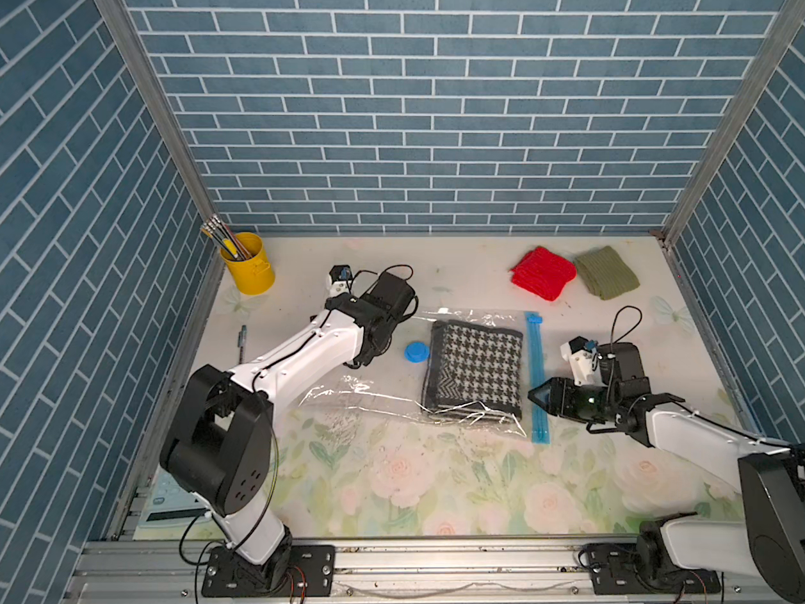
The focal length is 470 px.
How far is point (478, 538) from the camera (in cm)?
79.8
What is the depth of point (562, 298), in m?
1.095
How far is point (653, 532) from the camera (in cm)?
67.1
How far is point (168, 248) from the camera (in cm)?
102.8
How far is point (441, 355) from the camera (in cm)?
96.3
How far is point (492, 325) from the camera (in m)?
1.038
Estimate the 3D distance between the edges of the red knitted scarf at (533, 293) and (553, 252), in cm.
12.3
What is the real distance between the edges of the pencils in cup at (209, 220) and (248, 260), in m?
0.116
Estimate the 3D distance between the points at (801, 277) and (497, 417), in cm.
59.6
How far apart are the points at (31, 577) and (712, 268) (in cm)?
138.1
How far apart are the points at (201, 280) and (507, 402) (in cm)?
81.0
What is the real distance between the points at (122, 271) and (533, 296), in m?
0.849
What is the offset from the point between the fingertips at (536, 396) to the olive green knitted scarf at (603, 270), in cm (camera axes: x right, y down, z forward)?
20.0, -24.5, 19.4
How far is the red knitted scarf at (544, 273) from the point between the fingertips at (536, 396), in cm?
31.4
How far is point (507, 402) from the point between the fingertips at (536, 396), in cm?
6.1
